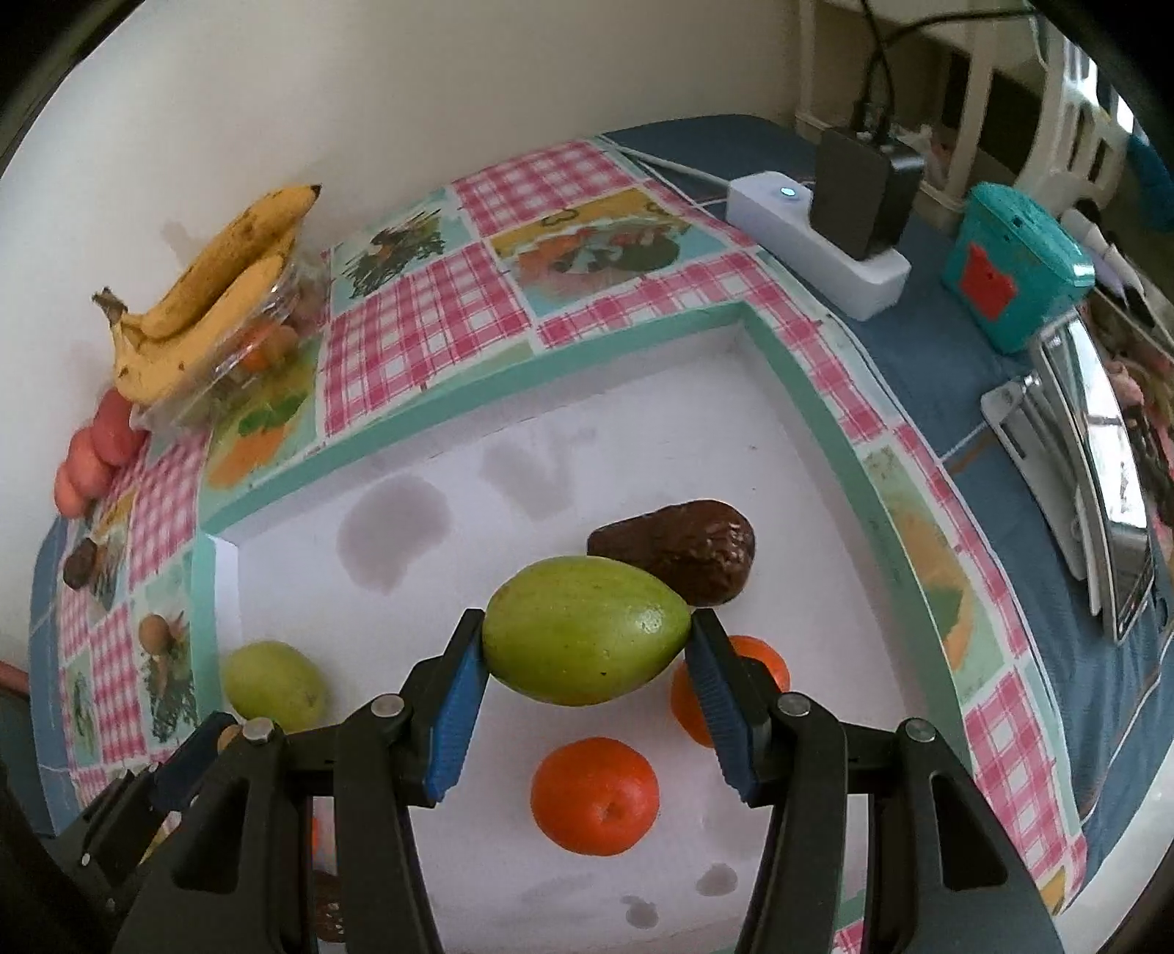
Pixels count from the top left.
**Question:** If you use the green fruit at 577,630 as a reference, is the white power strip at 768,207 on the left or the right in the photo?
**Answer:** right

**Question:** Is the green fruit at 577,630 too wide to fit in the gripper, which opens to 0.03 m? Answer yes or no.
**Answer:** yes

**Question:** With respect to the camera, is the green fruit at 577,630 moved farther or closer when it's brought to the white power strip?
**Answer:** farther

**Question:** With respect to the image's vertical axis, is the green fruit at 577,630 displaced down or up from the white power strip?
**Answer:** down

